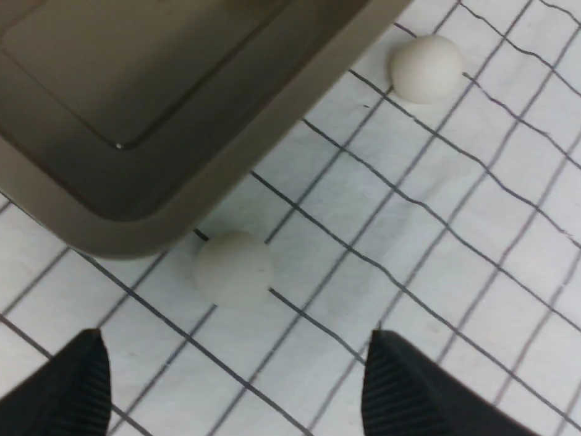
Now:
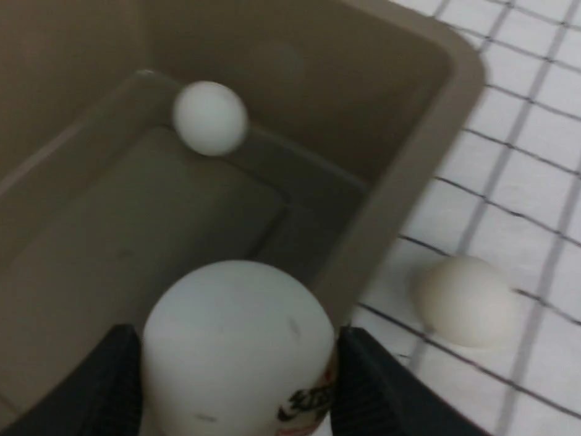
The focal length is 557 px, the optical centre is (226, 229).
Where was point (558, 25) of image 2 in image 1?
out of view
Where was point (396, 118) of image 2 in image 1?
out of view
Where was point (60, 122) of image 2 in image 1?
out of view
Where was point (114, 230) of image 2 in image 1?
out of view
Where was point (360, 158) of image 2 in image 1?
out of view
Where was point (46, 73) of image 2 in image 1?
out of view
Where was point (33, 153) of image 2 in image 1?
out of view
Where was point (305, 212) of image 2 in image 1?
out of view
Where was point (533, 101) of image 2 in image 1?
out of view
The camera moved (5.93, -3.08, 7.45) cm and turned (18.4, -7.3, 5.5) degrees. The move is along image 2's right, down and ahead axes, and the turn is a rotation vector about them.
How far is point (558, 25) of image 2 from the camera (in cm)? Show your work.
In image 1: out of view, so can't triangulate
Depth ≈ 45.6 cm
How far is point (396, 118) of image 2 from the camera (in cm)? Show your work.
In image 1: out of view, so can't triangulate
Depth ≈ 28.1 cm
